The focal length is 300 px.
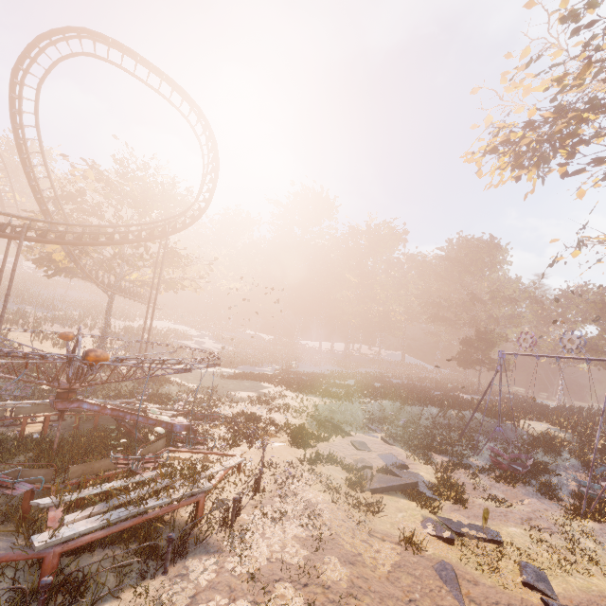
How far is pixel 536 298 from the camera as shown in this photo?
1962 inches

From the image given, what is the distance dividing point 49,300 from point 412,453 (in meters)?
54.1

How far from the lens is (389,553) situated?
26.3ft

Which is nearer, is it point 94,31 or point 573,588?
point 573,588

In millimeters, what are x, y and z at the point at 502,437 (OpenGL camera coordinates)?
(14318, -9693, -21766)

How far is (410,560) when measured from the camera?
794 centimetres

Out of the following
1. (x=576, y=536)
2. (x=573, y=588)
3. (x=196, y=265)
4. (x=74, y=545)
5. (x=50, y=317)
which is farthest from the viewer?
(x=50, y=317)

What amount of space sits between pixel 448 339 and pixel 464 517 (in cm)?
7409

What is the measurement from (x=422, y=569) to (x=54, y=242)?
22958 millimetres

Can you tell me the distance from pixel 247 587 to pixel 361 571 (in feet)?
8.86

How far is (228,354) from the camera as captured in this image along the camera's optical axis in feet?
153

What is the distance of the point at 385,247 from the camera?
71.8 metres

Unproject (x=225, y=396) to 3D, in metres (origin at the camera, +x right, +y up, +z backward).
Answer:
(-5.81, -7.03, -22.83)

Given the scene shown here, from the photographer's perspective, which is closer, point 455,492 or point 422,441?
point 455,492

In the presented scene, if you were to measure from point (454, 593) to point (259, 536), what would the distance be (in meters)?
4.67

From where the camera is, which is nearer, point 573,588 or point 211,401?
point 573,588

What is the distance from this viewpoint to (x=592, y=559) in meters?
8.93

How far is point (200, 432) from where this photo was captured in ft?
48.6

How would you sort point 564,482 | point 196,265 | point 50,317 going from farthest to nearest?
1. point 50,317
2. point 196,265
3. point 564,482

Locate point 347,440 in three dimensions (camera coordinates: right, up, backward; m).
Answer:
(2.53, -7.91, -17.39)

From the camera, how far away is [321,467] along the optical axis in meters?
12.4

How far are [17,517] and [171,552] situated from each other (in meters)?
3.95

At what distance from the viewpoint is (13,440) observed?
1193cm
